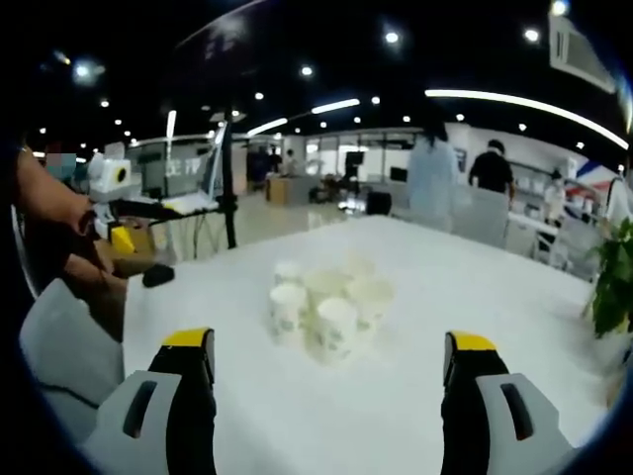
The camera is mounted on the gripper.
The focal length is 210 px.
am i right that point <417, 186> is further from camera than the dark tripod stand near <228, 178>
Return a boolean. True
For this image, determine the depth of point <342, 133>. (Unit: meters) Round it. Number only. 5.17
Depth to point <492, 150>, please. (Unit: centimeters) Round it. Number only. 160
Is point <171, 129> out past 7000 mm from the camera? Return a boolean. False
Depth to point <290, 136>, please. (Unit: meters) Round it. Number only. 5.16
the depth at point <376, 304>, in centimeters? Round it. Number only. 27
